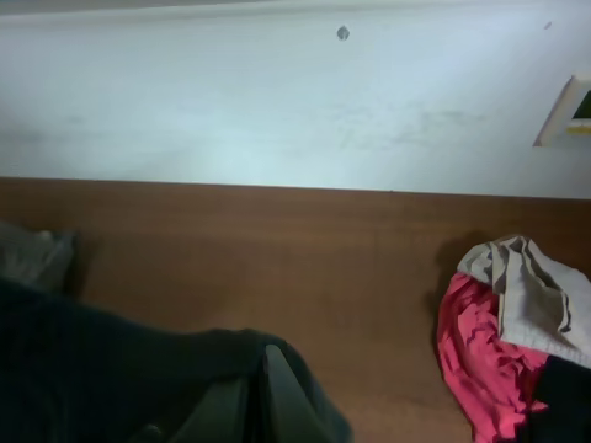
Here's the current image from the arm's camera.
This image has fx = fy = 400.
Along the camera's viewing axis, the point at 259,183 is 87 centimeters out.
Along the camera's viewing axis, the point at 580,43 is 60 centimeters out.
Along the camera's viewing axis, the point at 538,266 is 60 centimeters out.
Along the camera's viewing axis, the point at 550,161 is 76 centimeters out.
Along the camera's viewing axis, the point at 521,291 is 59 centimeters out.
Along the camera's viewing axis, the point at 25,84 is 71 centimeters out.
